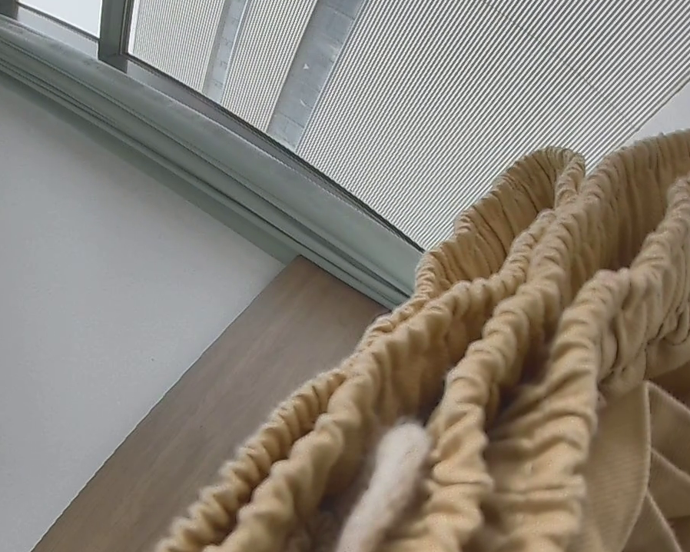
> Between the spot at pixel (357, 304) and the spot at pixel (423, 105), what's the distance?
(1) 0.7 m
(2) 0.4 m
(1)
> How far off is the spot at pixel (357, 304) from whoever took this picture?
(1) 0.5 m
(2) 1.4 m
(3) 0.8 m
(2)
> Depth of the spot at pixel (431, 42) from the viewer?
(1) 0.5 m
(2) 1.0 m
(2)
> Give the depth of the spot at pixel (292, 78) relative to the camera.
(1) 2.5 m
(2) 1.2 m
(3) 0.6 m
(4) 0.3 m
(2)
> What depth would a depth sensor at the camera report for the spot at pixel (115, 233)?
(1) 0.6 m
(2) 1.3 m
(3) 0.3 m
(2)
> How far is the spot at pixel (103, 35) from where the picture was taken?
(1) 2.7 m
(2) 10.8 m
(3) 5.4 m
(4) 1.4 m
(4)
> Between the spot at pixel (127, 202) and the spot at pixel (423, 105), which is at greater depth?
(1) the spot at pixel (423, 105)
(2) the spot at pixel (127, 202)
(2)
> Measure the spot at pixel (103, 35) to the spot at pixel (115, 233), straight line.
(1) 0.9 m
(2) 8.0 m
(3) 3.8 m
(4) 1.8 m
(1)
